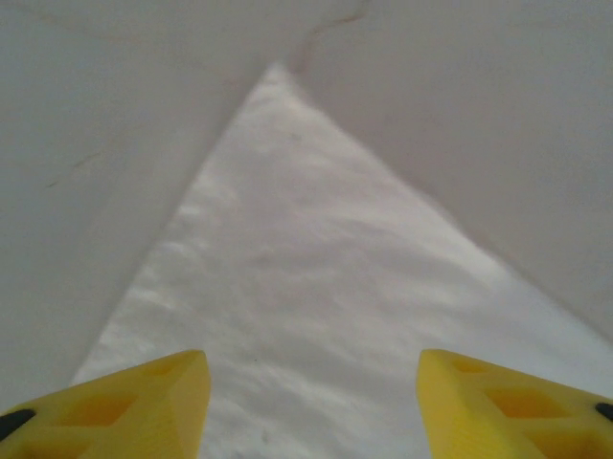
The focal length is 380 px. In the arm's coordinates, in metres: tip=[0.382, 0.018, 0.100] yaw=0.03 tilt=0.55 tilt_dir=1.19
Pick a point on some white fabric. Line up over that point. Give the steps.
White fabric: pixel (301, 267)
Going straight down, the gripper lands at: (272, 314)
Gap right in the picture ~ 0.014 m
Gap up in the picture ~ 0.022 m
Picture right, in the arm's axes = (cos(yaw), sin(yaw)) = (cos(0.03), sin(0.03)) = (1.000, 0.030)
Picture up, in the arm's axes = (-sin(yaw), cos(yaw)) = (-0.030, 1.000)
Move = gap right * picture right + gap up * picture up = 0.014 * (1.000, 0.030) + 0.022 * (-0.030, 1.000) = (0.013, 0.022) m
New position = tip + move = (0.382, 0.018) + (0.013, 0.022) = (0.395, 0.040) m
Distance to move = sqrt(0.013**2 + 0.022**2) = 0.026 m
Already lined up (within 0.02 m)? 0.026 >= 0.02, so no
